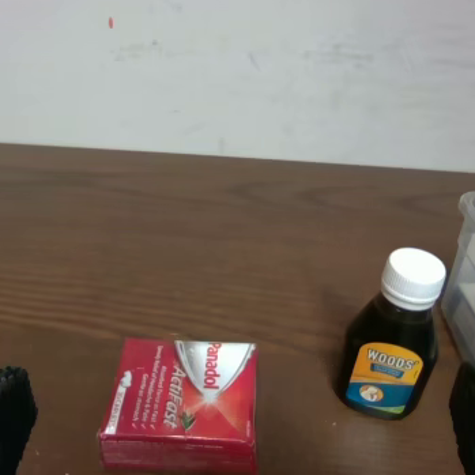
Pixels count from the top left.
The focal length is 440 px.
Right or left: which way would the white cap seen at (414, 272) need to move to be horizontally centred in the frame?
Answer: left
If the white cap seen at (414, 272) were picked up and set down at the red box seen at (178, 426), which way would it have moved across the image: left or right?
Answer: left
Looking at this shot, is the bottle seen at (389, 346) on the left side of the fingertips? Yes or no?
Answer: no
